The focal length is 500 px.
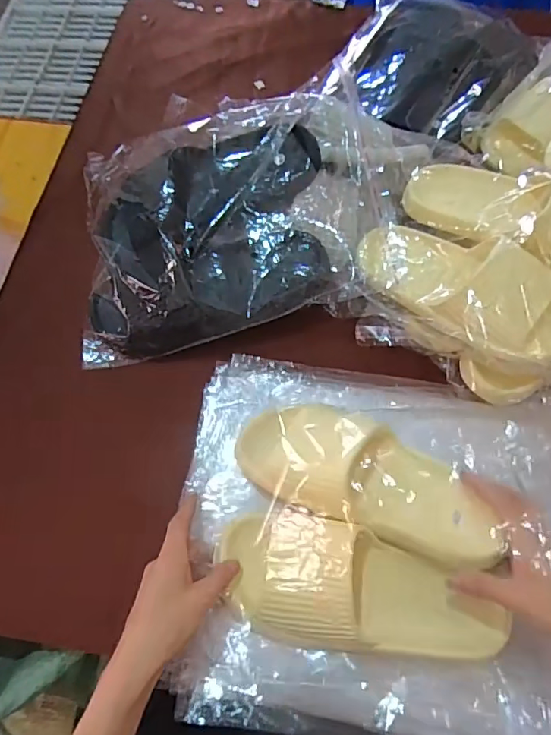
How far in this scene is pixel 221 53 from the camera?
815mm

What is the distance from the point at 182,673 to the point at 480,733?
0.260 metres

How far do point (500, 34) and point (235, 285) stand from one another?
1.802 feet

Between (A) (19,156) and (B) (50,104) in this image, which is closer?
(A) (19,156)

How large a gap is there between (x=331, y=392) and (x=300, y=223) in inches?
7.77

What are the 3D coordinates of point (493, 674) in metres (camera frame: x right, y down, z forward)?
(0.194, 0.273, 0.442)

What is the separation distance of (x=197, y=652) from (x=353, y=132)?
0.561 m

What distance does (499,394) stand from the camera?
1.724ft

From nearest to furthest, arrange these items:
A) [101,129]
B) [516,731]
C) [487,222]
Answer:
[516,731] → [487,222] → [101,129]

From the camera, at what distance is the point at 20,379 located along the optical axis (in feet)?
1.903

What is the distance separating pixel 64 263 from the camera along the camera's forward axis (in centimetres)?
67.2

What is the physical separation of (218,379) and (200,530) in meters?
0.167

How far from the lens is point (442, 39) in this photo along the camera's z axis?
2.276 feet

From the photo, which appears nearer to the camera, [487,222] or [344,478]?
[344,478]

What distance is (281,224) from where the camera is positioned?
1.854ft

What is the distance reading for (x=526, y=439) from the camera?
1.676 feet

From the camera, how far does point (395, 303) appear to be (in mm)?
542

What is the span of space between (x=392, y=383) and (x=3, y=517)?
46.0cm

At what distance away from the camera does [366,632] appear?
0.443 m

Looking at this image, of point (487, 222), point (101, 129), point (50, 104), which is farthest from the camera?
point (50, 104)

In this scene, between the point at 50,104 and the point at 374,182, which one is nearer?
the point at 374,182

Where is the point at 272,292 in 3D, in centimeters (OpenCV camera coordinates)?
(-0.4, -8.1, 54.2)

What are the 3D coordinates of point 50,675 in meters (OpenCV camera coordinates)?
(-0.221, 0.302, 0.489)
